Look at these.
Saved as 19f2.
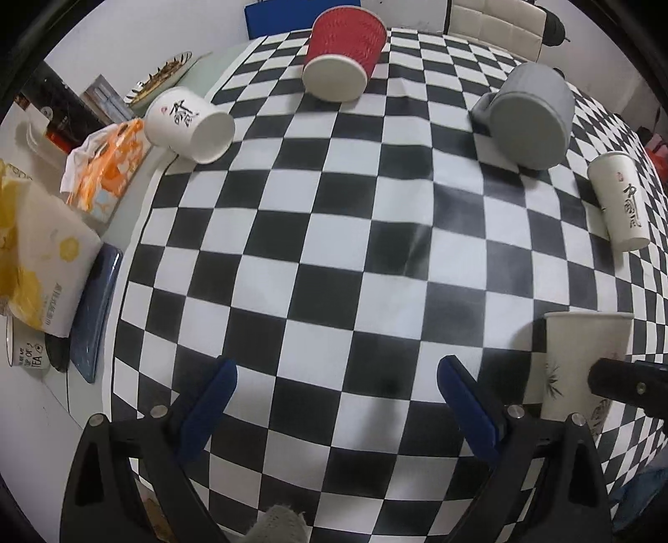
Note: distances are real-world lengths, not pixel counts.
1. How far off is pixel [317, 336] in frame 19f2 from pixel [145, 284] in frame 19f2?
Approx. 167 mm.
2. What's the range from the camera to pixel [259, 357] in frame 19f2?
Approx. 162 mm.
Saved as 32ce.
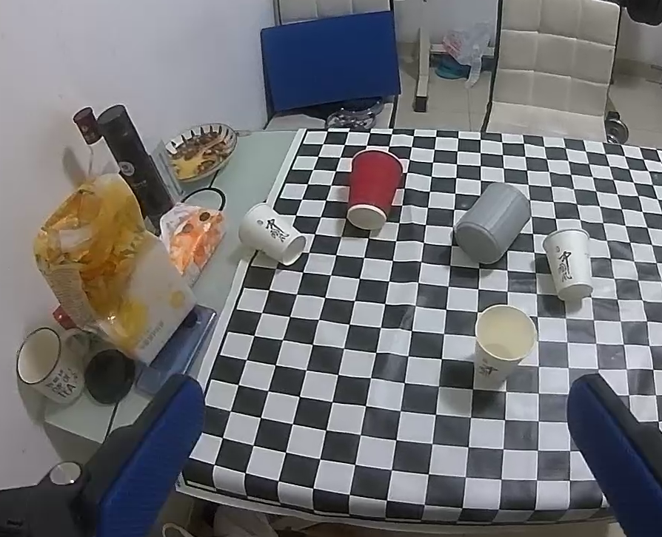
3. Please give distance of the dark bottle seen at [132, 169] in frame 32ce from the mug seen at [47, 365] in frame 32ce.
Approx. 335 mm.
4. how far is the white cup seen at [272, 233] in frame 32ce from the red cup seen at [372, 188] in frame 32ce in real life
Approx. 170 mm.
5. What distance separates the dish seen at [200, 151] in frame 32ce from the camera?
Approx. 912 mm.
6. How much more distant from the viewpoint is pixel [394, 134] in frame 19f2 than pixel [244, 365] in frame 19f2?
Approx. 33 mm.
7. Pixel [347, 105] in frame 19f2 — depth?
Approx. 210 mm.
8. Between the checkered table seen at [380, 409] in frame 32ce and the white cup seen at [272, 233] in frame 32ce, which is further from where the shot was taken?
The white cup.
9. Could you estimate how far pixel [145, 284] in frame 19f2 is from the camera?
Approx. 189 mm.
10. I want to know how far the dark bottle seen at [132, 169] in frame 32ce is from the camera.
Approx. 672 mm.
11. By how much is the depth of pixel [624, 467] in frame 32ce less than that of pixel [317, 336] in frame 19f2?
86 mm.
